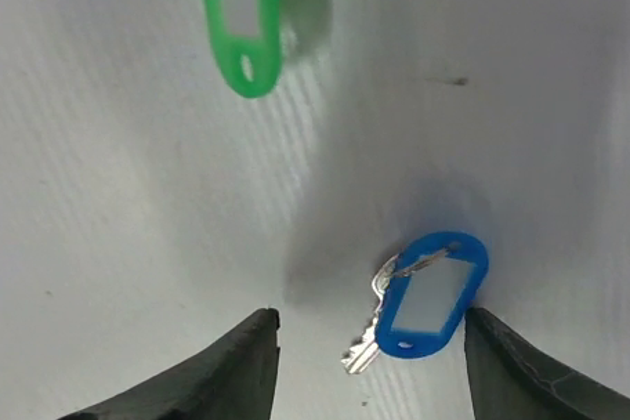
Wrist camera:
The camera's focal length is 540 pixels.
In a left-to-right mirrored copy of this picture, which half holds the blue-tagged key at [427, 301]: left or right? Left.
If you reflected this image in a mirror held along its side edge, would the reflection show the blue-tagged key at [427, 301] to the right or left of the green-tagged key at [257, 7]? Left.
